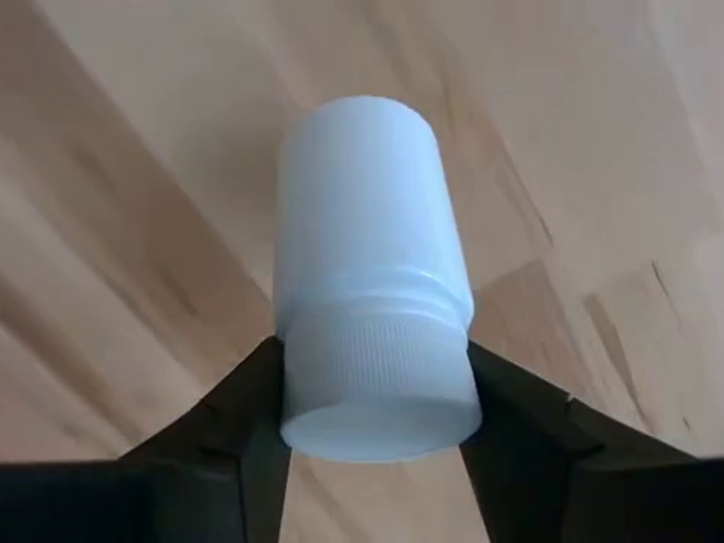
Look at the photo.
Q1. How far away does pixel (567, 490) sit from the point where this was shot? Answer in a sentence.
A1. Its depth is about 6.2cm.

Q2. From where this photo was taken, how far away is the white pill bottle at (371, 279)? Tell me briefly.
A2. 8.4cm from the camera.

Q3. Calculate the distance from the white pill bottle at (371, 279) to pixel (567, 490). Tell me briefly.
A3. approx 4.1cm

